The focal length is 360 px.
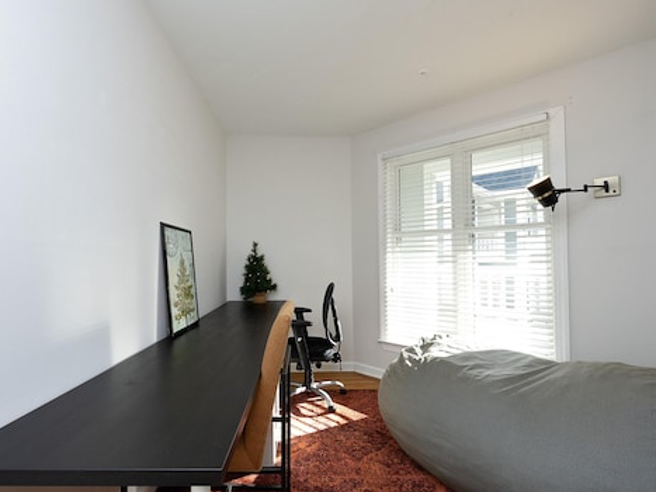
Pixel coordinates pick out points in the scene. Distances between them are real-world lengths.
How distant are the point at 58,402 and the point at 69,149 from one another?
79cm

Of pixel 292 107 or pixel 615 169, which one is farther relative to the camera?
pixel 292 107

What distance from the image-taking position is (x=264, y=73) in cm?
265

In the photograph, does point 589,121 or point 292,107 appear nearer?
point 589,121

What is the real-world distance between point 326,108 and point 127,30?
2016mm

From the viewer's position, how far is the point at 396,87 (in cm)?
301

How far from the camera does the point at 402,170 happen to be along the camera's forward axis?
3829 millimetres

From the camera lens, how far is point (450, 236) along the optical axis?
11.4 ft

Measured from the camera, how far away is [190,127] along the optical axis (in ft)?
8.39

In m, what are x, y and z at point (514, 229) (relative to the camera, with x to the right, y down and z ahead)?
(1.51, -0.13, 3.11)

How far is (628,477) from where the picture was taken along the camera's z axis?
139 cm

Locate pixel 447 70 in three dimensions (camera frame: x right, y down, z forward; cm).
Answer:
(86, -129, 277)

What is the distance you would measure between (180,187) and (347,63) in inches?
56.8

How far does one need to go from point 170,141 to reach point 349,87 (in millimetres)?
1535

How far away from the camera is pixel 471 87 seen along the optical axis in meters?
3.08

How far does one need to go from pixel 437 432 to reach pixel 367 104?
104 inches

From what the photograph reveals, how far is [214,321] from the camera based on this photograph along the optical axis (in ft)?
8.16

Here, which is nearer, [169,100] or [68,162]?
[68,162]

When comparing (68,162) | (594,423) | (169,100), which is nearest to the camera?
(68,162)

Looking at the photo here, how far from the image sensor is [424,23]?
218cm

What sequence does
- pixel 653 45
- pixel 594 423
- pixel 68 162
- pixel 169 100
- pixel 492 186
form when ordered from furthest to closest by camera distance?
1. pixel 492 186
2. pixel 653 45
3. pixel 169 100
4. pixel 594 423
5. pixel 68 162

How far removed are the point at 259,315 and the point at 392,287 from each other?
160cm

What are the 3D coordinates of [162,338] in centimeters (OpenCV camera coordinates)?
(-92, 51, 193)
